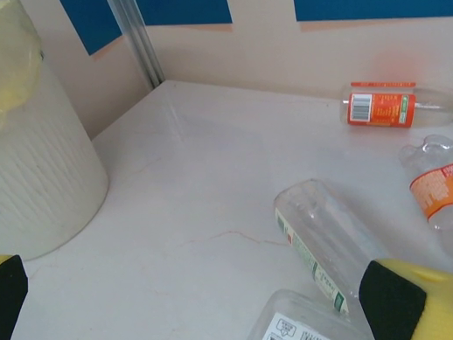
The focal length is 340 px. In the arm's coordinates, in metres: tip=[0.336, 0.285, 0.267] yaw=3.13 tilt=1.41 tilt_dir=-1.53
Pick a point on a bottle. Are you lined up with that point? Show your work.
Bottle: pixel (402, 105)
Going straight down, the gripper lands: below the picture
Gap right in the picture ≈ 0.212 m
Gap up in the picture ≈ 0.320 m
Picture right, in the arm's axes = (cos(yaw), sin(yaw)) = (cos(3.13), sin(3.13)) = (-1.000, 0.012)
Picture up, in the arm's axes = (-sin(yaw), cos(yaw)) = (-0.012, -1.000)
Move = gap right × picture right + gap up × picture up = 0.212 × (-1.000, 0.012) + 0.320 × (-0.012, -1.000) = (-0.216, -0.317) m
Goal = tip + move = (0.336, 0.285) + (-0.216, -0.317) = (0.120, -0.032) m
Length of the move = √((-0.216)² + (-0.317)²) = 0.384 m
Lined up (within 0.02 m)? 0.384 ≥ 0.02, so no
